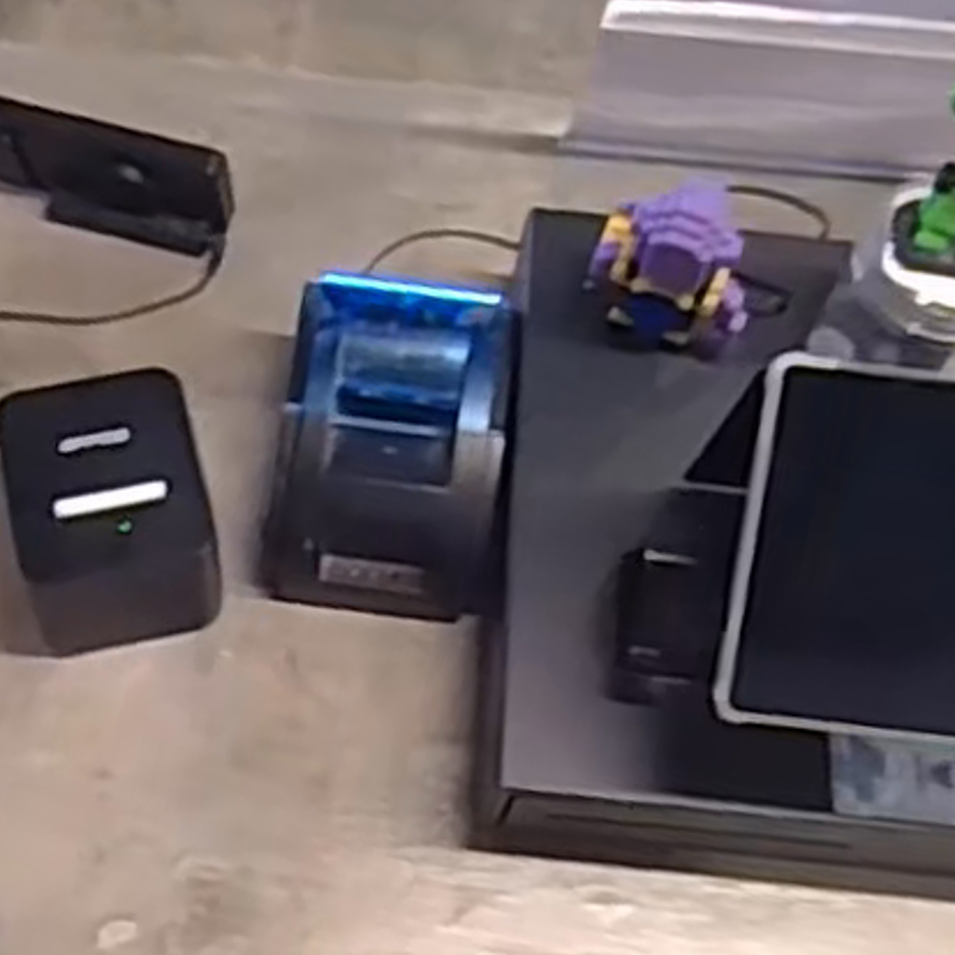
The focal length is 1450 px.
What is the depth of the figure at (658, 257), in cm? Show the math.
Edge pixels: (686, 184), (686, 349)
Real span ≈ 8.9 cm
Span in the image = 349 - 184 = 165 px
Depth = focal length * real span / span in the image = 1450 * 8.9 / 165 = 78.2 cm
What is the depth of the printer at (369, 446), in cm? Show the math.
Edge pixels: (415, 281), (371, 614)
Real span ≈ 19.4 cm
Span in the image = sqrt((415 - 371)^2 + (614 - 281)^2) = 336 px
Depth = focal length * real span / span in the image = 1450 * 19.4 / 336 = 83.7 cm
